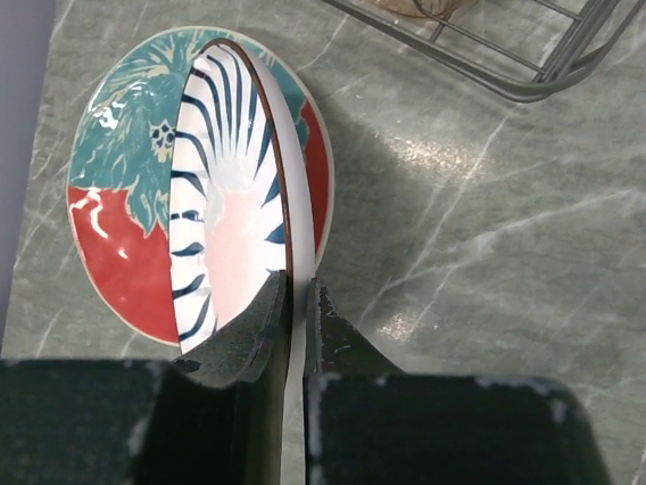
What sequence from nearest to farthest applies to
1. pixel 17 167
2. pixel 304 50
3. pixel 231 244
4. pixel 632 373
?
pixel 231 244
pixel 632 373
pixel 304 50
pixel 17 167

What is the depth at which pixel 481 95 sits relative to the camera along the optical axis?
26.3 cm

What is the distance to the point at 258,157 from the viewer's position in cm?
18.3

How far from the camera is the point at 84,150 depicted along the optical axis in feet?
1.088

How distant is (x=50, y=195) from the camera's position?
1.288 feet

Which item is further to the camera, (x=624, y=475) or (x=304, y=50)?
(x=304, y=50)

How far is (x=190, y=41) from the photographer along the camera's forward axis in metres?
0.293

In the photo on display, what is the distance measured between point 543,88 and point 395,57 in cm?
14.4

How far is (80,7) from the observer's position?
36.8 centimetres

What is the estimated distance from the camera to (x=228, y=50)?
0.194 meters

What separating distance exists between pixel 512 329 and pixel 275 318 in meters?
0.205

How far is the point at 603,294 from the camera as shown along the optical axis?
9.74 inches

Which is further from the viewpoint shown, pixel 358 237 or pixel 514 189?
pixel 358 237

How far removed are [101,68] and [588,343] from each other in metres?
0.406

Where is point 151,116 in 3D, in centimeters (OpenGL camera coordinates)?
(-12.5, 9.2, -32.1)

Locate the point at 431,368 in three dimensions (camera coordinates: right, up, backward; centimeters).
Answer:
(6.9, -7.9, -28.3)

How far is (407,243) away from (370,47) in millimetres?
128

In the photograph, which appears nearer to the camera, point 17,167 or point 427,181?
point 427,181

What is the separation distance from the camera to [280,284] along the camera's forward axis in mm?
133

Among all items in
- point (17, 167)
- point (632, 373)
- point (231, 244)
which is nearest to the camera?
point (231, 244)

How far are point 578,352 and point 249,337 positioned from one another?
23.2 cm

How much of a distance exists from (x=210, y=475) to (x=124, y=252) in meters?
0.310

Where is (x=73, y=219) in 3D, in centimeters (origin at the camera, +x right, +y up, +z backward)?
(-19.0, 1.8, -33.4)
